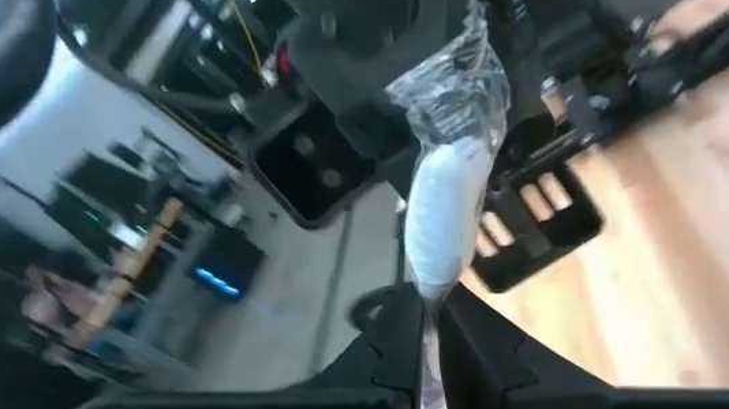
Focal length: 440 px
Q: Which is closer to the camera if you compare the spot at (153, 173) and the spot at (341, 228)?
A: the spot at (341, 228)
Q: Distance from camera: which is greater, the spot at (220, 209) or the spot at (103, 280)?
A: the spot at (220, 209)
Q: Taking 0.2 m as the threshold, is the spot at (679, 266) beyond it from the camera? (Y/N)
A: Y
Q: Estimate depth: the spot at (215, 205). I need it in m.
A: approximately 4.00 m
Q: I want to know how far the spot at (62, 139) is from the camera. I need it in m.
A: approximately 3.51 m
